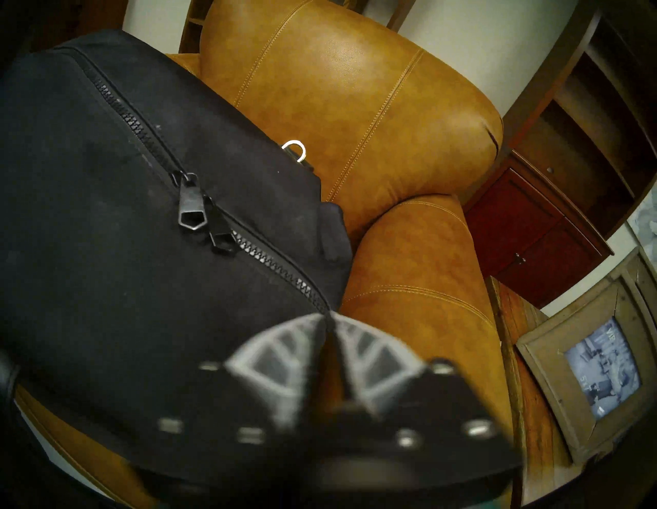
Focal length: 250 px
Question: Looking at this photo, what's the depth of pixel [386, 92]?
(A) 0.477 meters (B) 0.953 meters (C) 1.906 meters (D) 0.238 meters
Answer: (A)

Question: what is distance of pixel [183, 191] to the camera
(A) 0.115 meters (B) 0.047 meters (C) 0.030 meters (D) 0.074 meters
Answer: (A)

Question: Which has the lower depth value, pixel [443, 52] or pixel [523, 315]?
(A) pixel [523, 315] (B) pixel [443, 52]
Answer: (A)

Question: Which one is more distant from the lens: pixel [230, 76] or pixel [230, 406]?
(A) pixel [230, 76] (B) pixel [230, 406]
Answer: (A)

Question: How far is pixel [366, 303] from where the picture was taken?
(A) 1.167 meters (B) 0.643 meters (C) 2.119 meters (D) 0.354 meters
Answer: (D)

